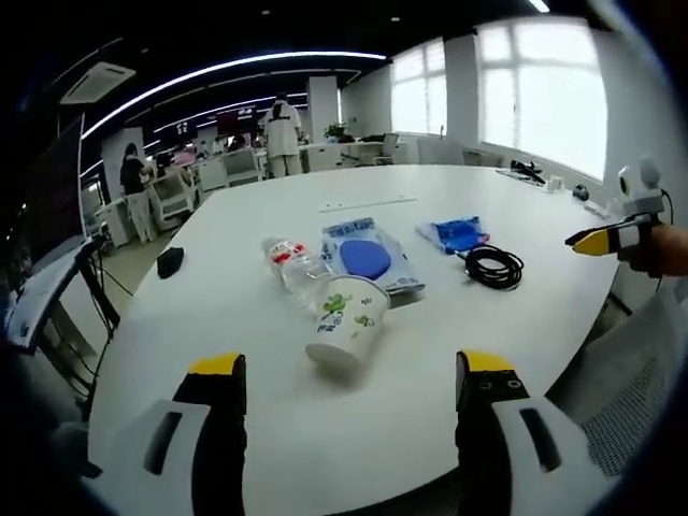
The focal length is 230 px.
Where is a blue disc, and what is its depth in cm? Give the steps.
Location: (371, 256)
Endpoints: (340, 251), (390, 265)
Apparent span = √((390 − 340)² + (265 − 251)²) = 52 px
True span ≈ 8.7 cm
Depth = focal length × true span / apparent span = 230 × 8.7 / 52 = 38.5 cm
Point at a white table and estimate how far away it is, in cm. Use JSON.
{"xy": [269, 430], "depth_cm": 14.6}
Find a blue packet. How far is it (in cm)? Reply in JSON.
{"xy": [457, 232], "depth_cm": 41.7}
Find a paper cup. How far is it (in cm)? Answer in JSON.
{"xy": [347, 318], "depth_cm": 19.3}
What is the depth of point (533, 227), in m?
0.479
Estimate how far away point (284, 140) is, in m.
2.411
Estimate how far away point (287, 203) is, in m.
0.666
